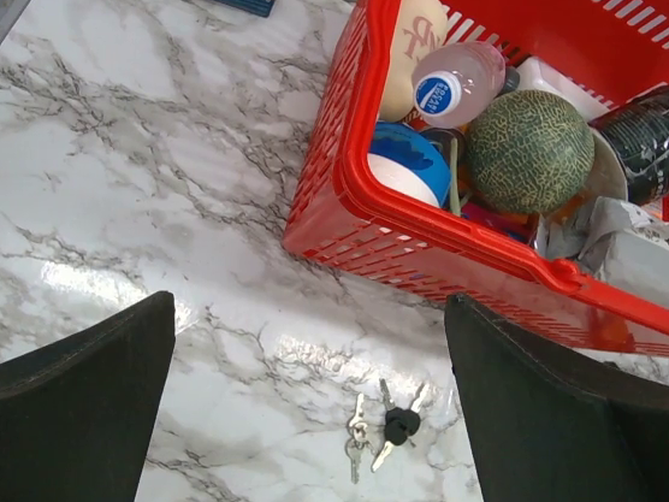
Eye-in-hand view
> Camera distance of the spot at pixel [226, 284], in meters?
0.432 meters from the camera.
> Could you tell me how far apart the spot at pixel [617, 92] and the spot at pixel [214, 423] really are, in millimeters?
My estimate is 541 millimeters.
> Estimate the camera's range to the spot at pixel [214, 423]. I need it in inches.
The depth is 15.9 inches.
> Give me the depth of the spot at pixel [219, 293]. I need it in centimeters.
Roughly 42.8 centimeters from the viewpoint.
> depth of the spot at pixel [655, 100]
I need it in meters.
Estimated at 0.450 meters.
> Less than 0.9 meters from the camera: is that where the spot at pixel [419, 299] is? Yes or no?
Yes
